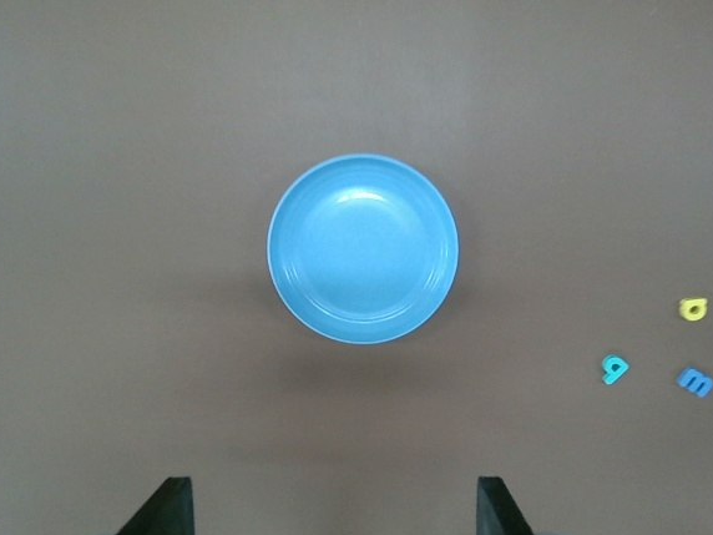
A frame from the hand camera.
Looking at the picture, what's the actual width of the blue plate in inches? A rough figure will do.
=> 8 in
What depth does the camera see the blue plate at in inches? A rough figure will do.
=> 21 in
